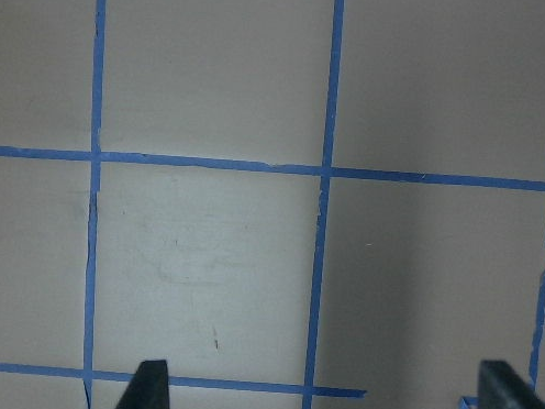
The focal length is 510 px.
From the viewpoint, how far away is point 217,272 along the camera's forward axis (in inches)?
21.29

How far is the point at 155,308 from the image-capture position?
1.806 ft

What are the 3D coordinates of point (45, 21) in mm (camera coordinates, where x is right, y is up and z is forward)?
(-221, 178, 500)

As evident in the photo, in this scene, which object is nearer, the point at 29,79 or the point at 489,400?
the point at 489,400

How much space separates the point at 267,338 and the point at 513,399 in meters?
0.442

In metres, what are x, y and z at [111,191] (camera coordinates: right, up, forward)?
(-0.164, 0.013, 0.529)

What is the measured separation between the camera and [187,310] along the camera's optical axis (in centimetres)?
55.0

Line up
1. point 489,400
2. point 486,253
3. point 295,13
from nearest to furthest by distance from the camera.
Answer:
1. point 489,400
2. point 295,13
3. point 486,253

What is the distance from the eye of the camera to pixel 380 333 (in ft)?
1.800

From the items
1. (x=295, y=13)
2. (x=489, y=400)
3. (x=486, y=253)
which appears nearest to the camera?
(x=489, y=400)

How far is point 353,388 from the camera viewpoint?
1.847ft

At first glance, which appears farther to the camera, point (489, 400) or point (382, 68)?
point (382, 68)

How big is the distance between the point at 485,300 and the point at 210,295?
289 mm

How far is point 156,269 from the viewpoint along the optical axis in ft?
1.780

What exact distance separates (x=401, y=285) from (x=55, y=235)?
363 millimetres

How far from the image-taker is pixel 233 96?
508mm

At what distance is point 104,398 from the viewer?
0.564 metres

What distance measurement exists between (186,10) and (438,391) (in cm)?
47.6

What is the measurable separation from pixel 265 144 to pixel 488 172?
0.746ft

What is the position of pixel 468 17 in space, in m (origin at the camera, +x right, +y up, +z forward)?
(0.189, 0.181, 0.484)

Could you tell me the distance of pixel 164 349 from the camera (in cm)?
55.7

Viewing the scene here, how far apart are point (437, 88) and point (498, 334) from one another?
0.883 feet

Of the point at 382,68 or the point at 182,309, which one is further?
the point at 182,309
